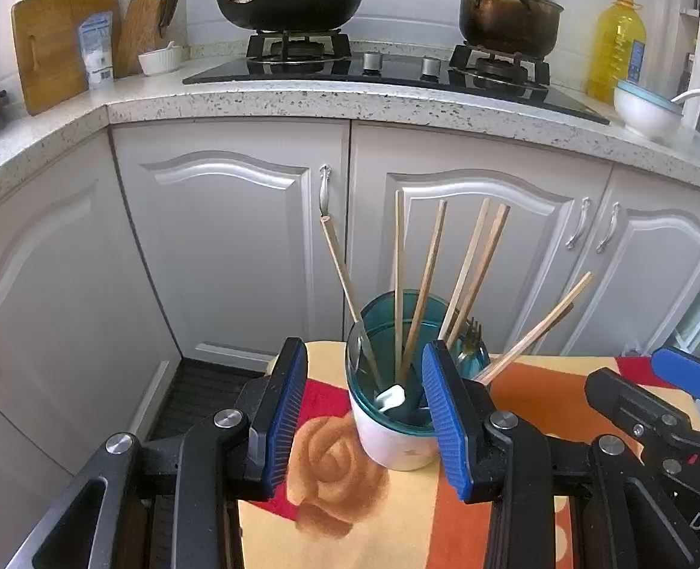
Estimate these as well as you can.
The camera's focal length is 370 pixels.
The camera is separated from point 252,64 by 64.5 cm.
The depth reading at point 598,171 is 49.4 cm.
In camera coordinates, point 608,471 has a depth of 5.9 cm.
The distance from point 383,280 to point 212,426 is 62.7 cm.
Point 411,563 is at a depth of 25.9 cm.
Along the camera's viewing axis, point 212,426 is 7.8 cm out.
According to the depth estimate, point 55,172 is 42.1 cm from the camera.
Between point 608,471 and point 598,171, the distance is 60.5 cm.
